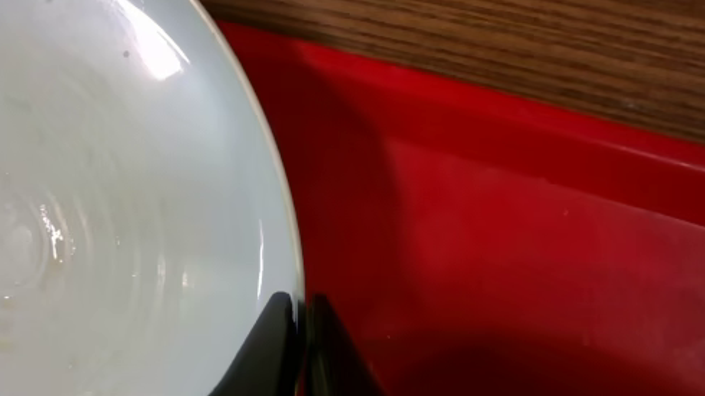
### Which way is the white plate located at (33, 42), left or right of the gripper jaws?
left

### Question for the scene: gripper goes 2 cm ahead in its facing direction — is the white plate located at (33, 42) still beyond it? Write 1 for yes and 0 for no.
1

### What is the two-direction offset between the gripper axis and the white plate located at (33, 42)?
left 6.6 cm; up 4.6 cm

